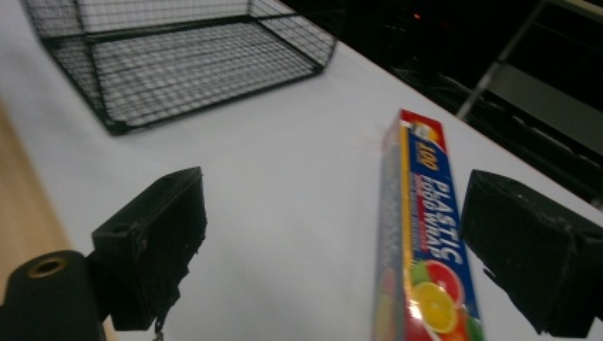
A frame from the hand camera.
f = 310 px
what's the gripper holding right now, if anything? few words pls Nothing, jaws are open
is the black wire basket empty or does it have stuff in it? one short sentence The part of the wire basket in view looks empty.
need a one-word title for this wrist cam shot Tabletop
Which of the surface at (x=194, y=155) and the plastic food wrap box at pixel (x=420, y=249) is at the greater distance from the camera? Farther: the surface at (x=194, y=155)
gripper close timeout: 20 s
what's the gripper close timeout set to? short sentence The gripper close timeout is 20 s.
